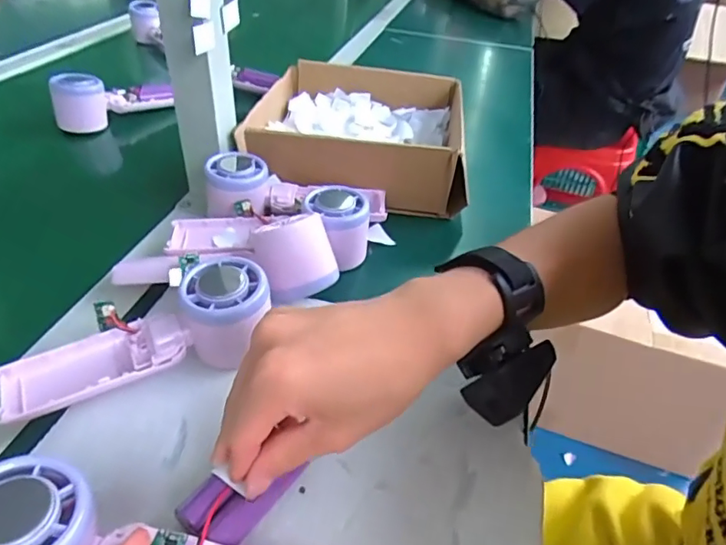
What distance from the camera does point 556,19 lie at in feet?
4.177

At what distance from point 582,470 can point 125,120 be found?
1084 mm

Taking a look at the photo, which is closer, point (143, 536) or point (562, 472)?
point (143, 536)

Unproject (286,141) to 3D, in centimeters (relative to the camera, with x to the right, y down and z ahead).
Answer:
(-7.0, -12.0, 47.7)

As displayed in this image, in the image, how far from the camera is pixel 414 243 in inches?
19.25

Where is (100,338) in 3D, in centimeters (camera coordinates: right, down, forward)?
(-16.6, 4.2, 33.1)

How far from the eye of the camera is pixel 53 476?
0.230 meters

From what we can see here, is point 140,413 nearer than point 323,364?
No

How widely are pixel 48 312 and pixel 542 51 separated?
1.202 m

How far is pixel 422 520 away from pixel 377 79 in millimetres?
510

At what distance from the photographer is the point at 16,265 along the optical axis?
75.4 cm

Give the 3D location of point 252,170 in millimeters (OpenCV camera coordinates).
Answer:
(-98, -91, 460)

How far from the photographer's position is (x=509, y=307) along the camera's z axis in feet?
0.949

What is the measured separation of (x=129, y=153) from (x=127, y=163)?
0.017 metres

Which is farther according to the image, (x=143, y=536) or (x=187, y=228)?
(x=187, y=228)

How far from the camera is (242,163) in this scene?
19.28 inches

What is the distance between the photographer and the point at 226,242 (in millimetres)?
447

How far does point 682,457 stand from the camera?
3.564ft

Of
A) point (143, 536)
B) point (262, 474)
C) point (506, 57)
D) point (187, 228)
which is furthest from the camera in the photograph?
point (506, 57)

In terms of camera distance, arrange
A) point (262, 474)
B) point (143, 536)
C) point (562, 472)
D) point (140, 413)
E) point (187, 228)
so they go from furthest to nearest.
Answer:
point (562, 472), point (187, 228), point (140, 413), point (262, 474), point (143, 536)

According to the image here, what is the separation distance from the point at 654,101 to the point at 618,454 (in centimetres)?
83.2

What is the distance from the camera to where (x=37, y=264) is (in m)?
0.766

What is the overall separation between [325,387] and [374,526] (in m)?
0.097
